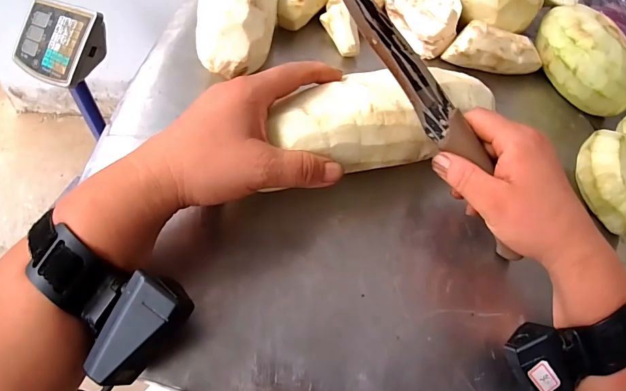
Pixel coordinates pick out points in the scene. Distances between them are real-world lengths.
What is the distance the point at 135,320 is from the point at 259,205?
0.465 ft

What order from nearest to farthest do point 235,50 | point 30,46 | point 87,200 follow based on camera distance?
point 87,200, point 235,50, point 30,46

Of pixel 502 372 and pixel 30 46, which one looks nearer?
pixel 502 372

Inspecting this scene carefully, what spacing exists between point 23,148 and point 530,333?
5.461 ft

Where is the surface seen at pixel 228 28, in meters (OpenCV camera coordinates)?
(-0.068, -0.139, 0.321)

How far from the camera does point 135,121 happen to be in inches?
12.99

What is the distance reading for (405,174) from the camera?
334 millimetres

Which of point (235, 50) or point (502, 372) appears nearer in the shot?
point (502, 372)

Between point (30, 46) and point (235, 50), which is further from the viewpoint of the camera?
point (30, 46)

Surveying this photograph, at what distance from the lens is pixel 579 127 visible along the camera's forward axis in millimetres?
402

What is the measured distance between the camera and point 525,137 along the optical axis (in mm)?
225

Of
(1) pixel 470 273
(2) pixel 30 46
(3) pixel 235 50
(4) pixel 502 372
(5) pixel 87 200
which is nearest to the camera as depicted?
(5) pixel 87 200

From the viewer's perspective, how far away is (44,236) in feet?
0.621

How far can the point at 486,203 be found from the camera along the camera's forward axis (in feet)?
0.765

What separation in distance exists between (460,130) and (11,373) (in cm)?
30.3

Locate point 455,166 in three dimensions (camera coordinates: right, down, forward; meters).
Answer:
(0.091, -0.020, 0.257)

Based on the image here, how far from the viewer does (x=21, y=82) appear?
4.039 ft

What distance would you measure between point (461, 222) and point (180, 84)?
267 mm

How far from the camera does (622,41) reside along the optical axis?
0.356 metres

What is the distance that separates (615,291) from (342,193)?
208 mm

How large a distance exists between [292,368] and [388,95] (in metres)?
0.186

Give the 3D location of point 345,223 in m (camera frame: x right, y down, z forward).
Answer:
(0.023, 0.020, 0.301)

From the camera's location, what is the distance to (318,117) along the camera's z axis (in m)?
0.254
